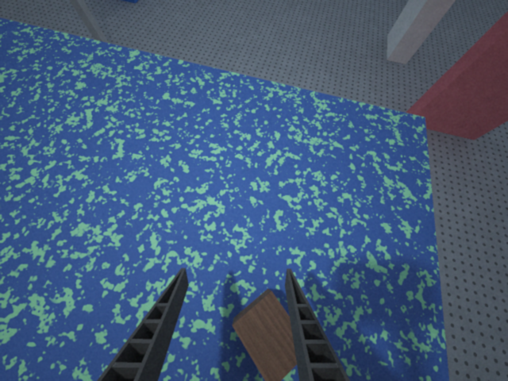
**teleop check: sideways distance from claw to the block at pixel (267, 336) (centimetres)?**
2.1 cm to the right

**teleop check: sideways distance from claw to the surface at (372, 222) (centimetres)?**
13.9 cm to the right

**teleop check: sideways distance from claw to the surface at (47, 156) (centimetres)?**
22.4 cm to the left

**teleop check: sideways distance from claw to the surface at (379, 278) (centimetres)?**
13.3 cm to the right

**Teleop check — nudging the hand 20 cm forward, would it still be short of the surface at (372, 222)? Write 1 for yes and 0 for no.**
0

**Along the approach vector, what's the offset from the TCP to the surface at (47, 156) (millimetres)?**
126 mm

